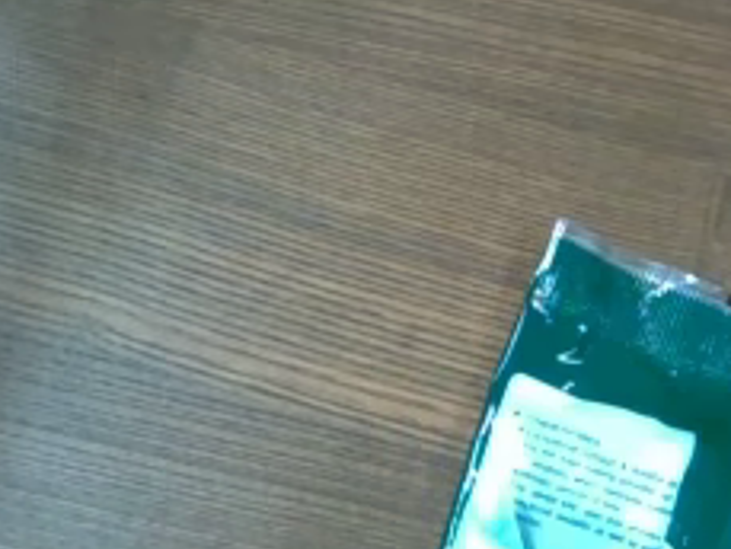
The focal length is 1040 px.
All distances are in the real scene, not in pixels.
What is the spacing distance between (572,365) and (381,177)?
77mm

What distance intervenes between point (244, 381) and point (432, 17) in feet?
0.403

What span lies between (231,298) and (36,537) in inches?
3.23

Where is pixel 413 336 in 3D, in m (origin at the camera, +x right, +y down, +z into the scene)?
(0.014, 0.017, 0.294)

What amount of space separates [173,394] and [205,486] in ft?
0.088

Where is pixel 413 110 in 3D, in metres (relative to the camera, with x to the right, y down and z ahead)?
(0.014, -0.049, 0.307)

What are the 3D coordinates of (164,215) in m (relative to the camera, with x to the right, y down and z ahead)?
(-0.058, -0.017, 0.299)

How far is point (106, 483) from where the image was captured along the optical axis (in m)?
0.283

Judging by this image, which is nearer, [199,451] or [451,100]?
[199,451]

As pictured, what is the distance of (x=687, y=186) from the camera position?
0.999 ft

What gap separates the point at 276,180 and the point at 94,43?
70 millimetres

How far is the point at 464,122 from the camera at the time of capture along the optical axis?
0.307m

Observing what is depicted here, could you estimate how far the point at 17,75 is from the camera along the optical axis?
0.306 meters

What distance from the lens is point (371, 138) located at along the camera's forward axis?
12.00 inches

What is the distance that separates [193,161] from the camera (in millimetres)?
302

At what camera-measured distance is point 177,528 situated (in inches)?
11.09

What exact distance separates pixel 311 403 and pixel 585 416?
0.245 ft

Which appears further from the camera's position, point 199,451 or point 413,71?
point 413,71

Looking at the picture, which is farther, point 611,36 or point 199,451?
point 611,36

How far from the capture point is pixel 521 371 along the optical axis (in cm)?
28.4

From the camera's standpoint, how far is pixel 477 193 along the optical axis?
30.3 cm
